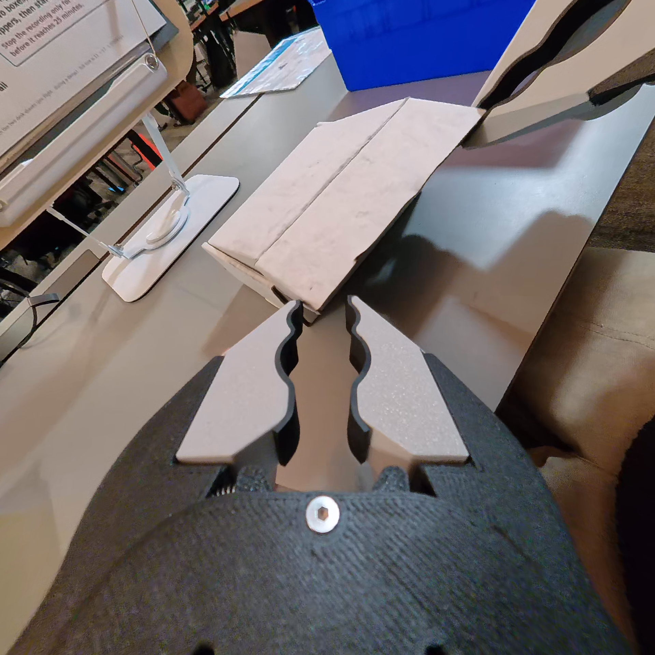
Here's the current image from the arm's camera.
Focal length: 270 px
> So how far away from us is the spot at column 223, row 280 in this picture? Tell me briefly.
29.2 centimetres, roughly.
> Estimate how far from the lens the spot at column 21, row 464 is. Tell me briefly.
Around 28.0 centimetres.
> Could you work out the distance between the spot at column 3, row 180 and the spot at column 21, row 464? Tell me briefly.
Roughly 26.9 centimetres in a straight line.
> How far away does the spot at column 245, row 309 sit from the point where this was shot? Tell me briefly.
Roughly 25.5 centimetres.
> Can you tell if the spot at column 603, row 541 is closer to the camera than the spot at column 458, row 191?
yes
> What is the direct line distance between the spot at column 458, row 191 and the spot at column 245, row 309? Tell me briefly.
About 20.5 centimetres, straight-line.
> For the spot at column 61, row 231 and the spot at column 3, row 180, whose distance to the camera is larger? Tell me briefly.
The spot at column 61, row 231 is more distant.
